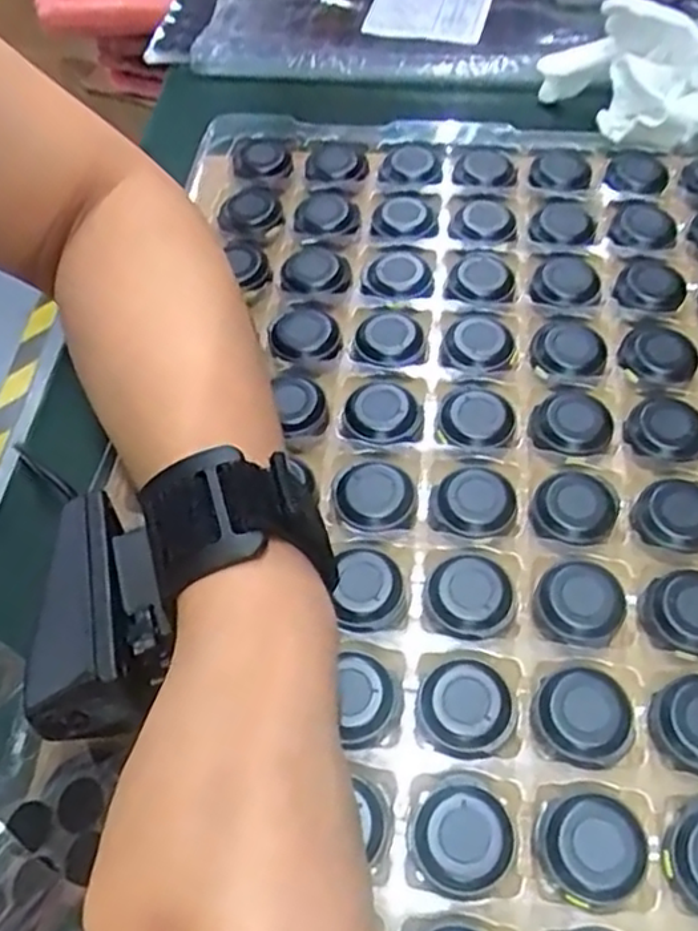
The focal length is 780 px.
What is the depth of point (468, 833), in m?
0.218
